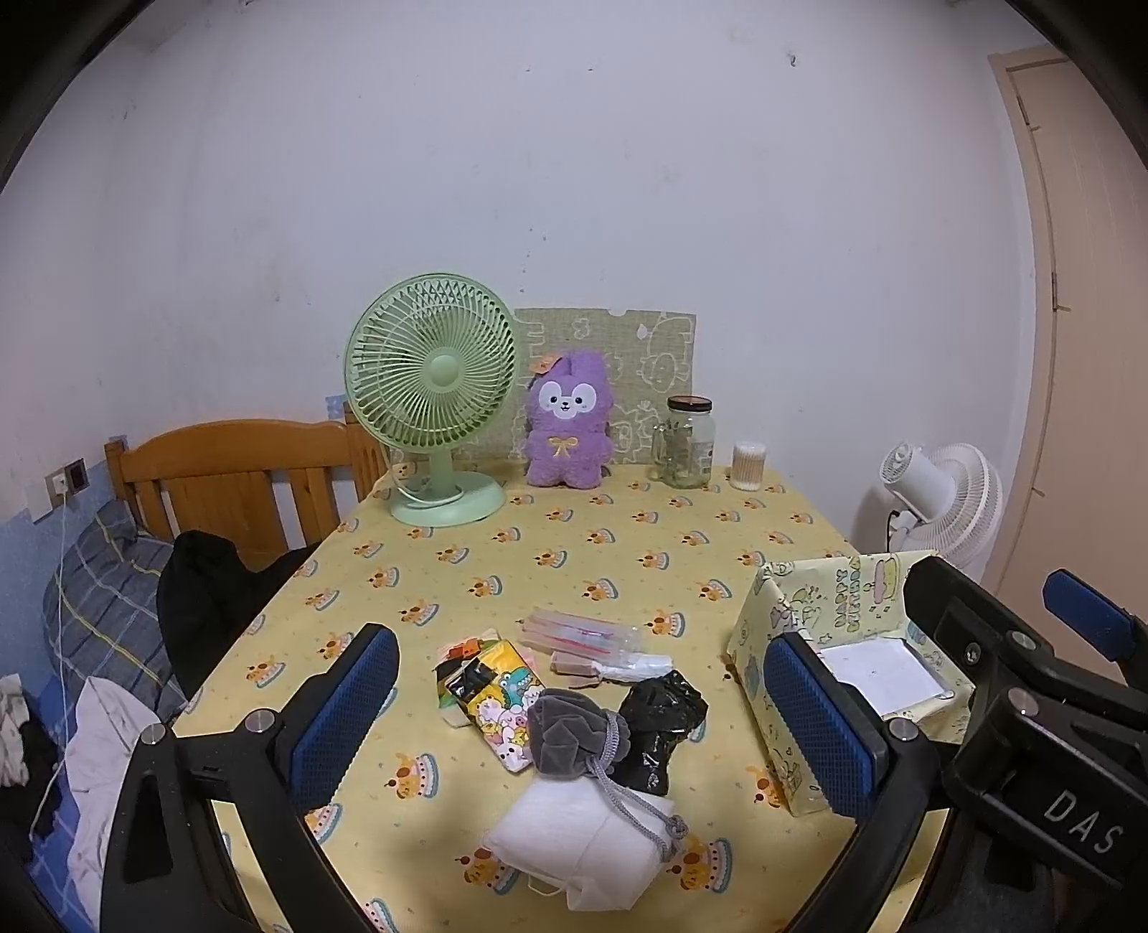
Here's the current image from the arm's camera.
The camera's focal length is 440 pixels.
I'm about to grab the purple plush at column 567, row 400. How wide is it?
5.0 in
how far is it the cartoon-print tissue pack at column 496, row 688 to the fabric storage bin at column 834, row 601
10.4 in
